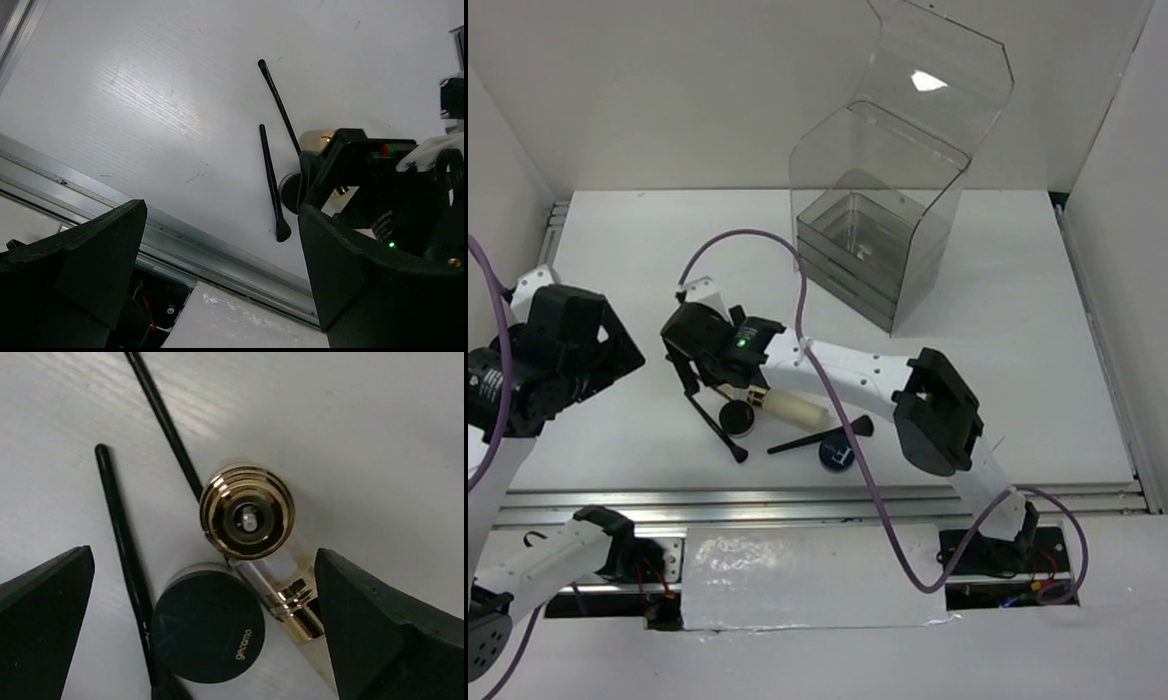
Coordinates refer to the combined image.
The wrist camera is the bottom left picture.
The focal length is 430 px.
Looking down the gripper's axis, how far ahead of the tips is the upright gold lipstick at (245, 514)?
0.5 inches
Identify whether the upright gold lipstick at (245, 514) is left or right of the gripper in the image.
right
